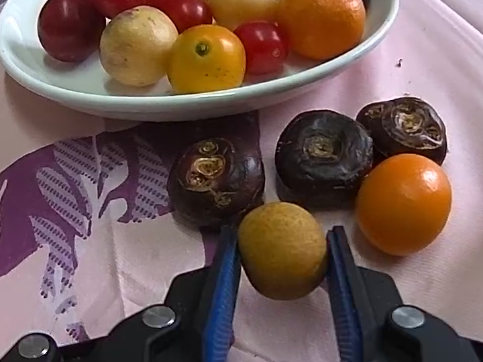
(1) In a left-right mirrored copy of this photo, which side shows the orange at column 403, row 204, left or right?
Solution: left
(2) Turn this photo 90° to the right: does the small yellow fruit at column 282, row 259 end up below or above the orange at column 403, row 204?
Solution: above
